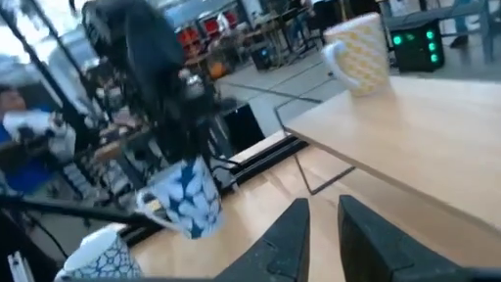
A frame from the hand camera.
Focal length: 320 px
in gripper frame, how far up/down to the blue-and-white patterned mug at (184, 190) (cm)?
15.5 cm down
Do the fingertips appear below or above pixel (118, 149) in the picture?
below
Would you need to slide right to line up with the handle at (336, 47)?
yep
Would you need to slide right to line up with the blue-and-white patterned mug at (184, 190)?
nope
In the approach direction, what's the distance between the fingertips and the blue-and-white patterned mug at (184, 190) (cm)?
33.3 cm
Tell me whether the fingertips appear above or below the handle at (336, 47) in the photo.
below
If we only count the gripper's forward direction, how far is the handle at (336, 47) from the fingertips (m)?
0.392 m
